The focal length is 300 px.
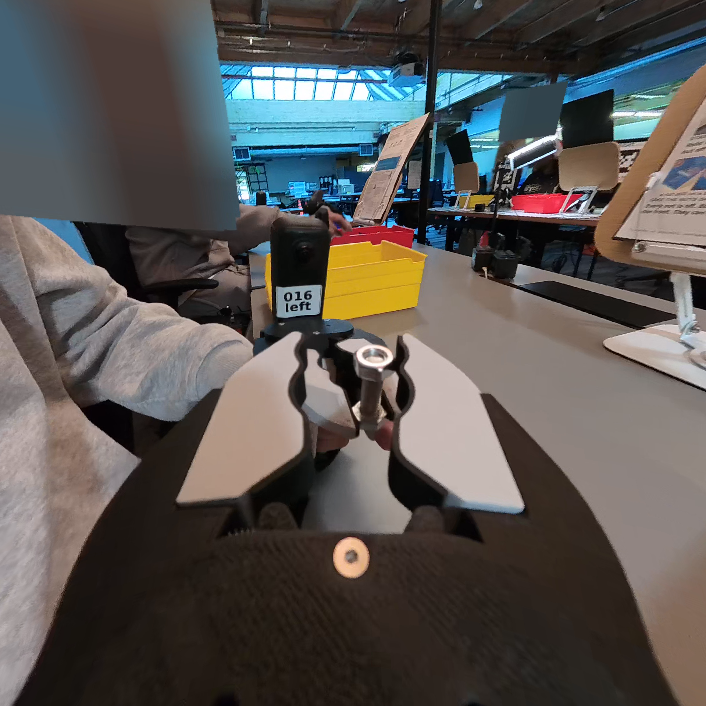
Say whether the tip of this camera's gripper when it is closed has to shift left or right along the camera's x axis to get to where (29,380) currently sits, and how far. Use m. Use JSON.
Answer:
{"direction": "left", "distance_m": 0.226}

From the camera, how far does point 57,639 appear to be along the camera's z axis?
0.144 ft

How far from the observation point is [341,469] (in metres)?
0.265

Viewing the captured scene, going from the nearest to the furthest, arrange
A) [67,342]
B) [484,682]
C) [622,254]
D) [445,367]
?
[484,682] < [445,367] < [67,342] < [622,254]

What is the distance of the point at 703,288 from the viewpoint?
1.540 metres

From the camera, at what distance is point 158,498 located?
0.062 metres

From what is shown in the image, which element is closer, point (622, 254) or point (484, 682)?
point (484, 682)

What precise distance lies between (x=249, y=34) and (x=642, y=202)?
257.57 inches

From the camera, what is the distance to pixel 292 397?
9.2 cm

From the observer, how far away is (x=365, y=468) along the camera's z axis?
265 millimetres

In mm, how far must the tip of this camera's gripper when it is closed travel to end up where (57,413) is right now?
283

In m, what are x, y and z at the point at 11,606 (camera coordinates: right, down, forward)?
(-0.168, 0.125, 0.146)

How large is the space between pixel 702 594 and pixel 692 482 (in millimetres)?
98

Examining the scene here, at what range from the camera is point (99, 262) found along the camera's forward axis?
29.41 inches

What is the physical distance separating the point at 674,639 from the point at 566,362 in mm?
301

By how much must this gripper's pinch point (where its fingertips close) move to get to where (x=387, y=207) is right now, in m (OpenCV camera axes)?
(0.145, -0.599, 1.086)

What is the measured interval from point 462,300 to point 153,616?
2.154 feet

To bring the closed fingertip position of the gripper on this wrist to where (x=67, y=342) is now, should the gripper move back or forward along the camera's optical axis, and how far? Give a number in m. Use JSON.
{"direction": "forward", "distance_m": 0.147}

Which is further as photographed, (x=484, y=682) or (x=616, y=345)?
(x=616, y=345)

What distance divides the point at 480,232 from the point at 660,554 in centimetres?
372.8

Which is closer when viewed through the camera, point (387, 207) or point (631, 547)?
point (631, 547)

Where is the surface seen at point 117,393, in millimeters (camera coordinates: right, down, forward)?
(-237, 40, 298)

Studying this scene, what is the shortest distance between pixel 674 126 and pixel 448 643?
1.854 feet

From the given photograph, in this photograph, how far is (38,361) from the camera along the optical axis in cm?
25.0

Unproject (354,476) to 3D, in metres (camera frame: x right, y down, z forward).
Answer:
(0.001, 0.108, 0.259)

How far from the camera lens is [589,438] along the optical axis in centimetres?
28.0

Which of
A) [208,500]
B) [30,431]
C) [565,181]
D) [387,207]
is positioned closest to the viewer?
[208,500]
